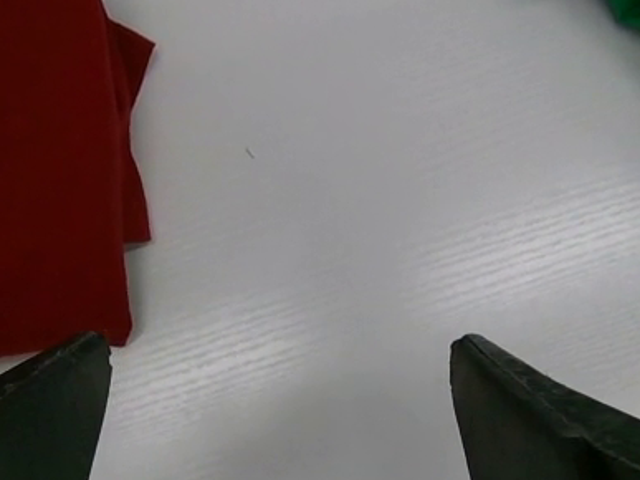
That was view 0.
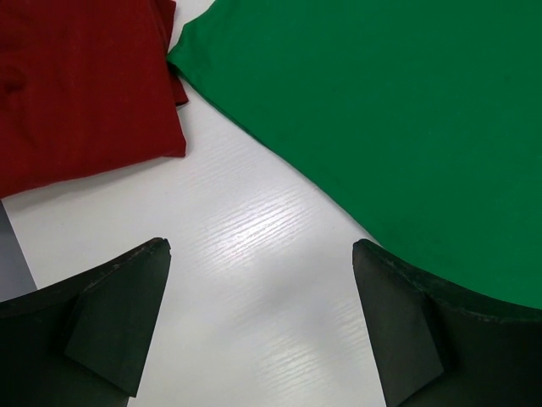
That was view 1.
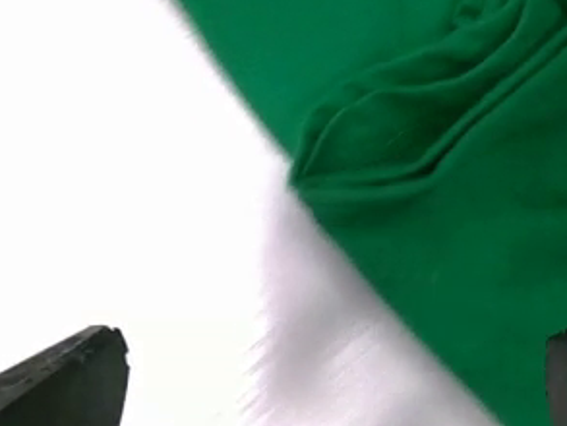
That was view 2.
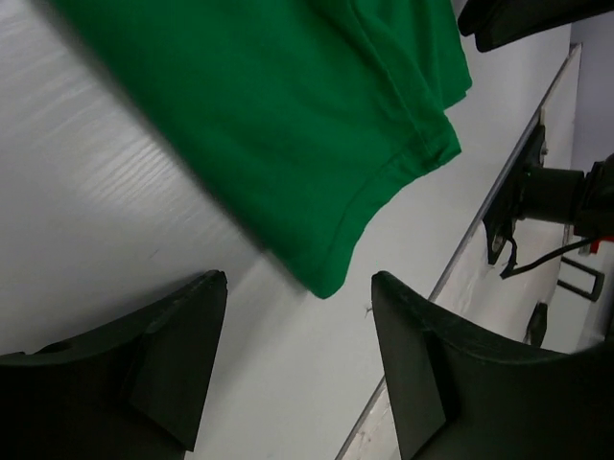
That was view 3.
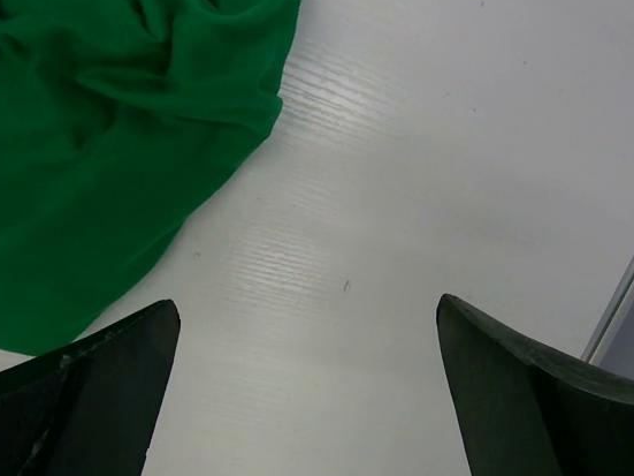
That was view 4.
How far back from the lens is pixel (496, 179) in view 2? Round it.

19 cm

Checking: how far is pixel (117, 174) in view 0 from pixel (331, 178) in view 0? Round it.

11 cm

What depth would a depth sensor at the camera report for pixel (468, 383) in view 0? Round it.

14 cm

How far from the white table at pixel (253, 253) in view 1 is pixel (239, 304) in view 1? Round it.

5 cm

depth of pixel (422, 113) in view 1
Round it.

31 cm

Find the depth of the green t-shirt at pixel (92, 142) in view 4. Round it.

20 cm

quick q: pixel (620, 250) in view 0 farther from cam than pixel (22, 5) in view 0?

yes

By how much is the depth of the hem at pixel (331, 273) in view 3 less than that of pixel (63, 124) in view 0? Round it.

10 cm

